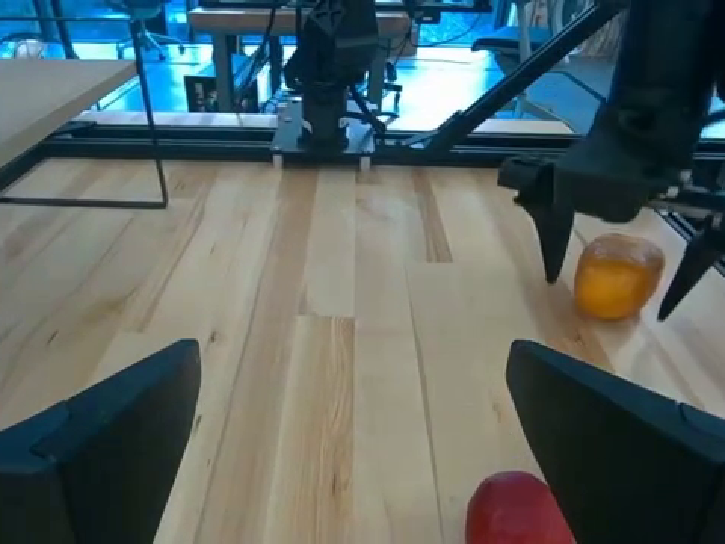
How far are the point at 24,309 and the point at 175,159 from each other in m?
0.310

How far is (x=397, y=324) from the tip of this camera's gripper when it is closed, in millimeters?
268

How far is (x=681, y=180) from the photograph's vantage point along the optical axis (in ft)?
1.075

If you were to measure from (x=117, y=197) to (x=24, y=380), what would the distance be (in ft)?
0.888

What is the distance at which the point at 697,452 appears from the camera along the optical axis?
0.065m

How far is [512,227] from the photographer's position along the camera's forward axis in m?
0.508

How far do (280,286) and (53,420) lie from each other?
343mm

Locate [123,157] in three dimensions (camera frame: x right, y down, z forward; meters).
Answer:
(-0.311, -0.149, 0.611)

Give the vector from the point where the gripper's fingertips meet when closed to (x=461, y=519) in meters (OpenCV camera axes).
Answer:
(0.050, 0.106, 0.144)

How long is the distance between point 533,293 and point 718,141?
447 millimetres

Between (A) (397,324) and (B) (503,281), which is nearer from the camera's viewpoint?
(A) (397,324)

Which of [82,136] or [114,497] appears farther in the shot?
[82,136]

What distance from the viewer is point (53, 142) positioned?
606mm

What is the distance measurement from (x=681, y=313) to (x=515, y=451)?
0.697 ft

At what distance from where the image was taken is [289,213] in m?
0.511

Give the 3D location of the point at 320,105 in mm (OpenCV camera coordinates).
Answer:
(-50, -199, 582)

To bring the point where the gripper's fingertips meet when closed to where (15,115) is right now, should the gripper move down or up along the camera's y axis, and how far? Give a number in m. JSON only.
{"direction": "up", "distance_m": 0.120}

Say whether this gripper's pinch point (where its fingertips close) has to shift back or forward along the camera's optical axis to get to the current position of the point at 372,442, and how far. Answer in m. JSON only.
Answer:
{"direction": "forward", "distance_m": 0.178}

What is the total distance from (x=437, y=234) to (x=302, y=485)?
29.3cm

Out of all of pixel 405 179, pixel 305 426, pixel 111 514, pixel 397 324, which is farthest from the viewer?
pixel 405 179

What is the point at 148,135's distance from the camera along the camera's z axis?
0.637 metres

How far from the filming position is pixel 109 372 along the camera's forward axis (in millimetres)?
316

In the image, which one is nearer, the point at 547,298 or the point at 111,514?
the point at 111,514

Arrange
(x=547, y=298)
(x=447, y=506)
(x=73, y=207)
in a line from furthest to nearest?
(x=73, y=207) > (x=547, y=298) > (x=447, y=506)

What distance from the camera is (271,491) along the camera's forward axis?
0.257 meters

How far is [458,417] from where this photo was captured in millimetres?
306

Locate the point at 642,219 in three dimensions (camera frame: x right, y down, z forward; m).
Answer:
(0.290, -0.054, 0.534)
